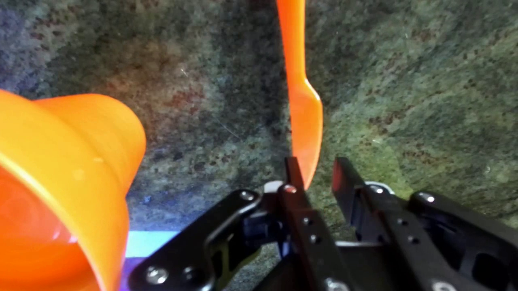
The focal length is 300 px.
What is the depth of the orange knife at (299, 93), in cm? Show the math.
Real span ≈ 1.8 cm
Opposite edges: (288, 94), (316, 92)
Span in the image = √((316 - 288)² + (94 - 92)²) = 28 px
Depth = focal length · real span / span in the image = 300 · 1.8 / 28 = 19.3 cm
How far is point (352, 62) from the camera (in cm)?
18.9
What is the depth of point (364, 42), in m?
0.185
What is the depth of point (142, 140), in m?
0.187
